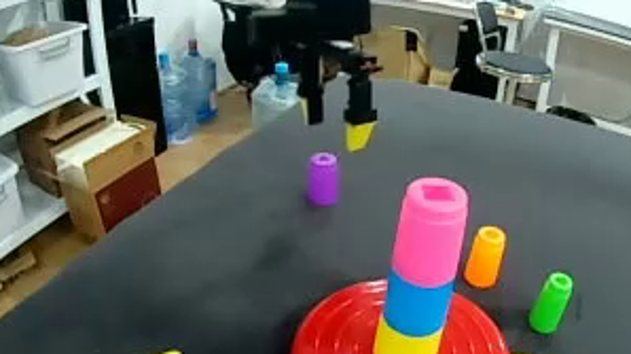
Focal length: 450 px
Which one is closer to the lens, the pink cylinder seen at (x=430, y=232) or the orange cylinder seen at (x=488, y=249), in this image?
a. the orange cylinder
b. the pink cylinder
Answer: b.
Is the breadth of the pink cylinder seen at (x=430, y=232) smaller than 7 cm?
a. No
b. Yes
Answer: b.
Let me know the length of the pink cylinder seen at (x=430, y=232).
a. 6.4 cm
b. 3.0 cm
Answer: a.
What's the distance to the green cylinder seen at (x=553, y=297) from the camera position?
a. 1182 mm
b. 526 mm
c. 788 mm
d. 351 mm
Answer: d.
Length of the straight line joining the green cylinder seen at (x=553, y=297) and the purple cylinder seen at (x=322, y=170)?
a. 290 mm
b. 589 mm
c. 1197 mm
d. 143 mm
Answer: a.
